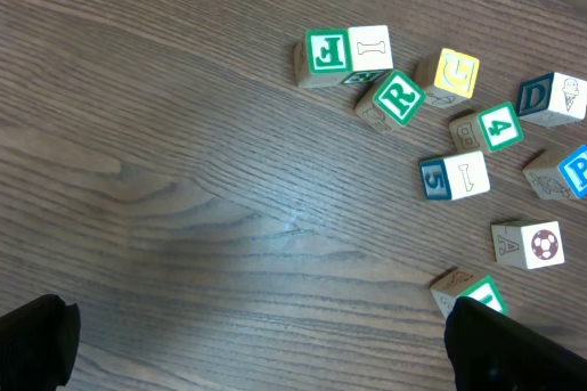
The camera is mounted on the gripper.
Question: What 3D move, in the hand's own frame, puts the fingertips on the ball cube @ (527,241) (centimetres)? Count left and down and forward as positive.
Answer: -19.6, 7.6, 14.5

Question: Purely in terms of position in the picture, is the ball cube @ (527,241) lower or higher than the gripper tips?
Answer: higher

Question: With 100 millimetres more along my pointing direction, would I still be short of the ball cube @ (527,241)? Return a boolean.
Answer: true

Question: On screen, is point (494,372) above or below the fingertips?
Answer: below

